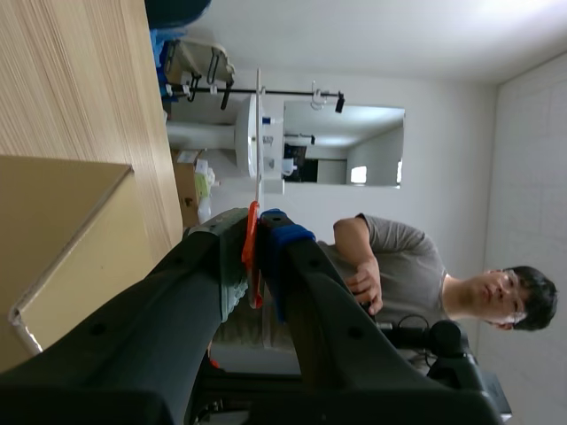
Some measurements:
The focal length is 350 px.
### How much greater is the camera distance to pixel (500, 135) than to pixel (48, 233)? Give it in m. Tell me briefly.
Close to 2.23 m.

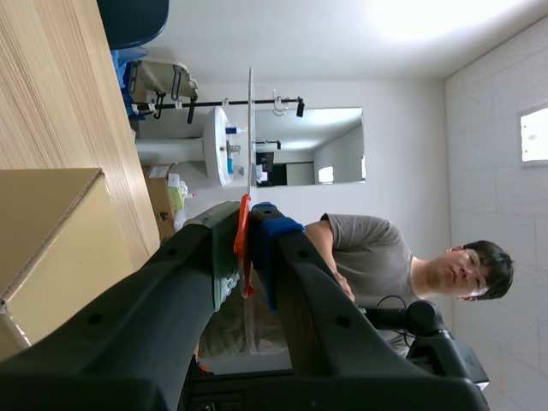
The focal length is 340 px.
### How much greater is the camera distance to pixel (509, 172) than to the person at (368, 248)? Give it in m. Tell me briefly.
Close to 0.92 m.

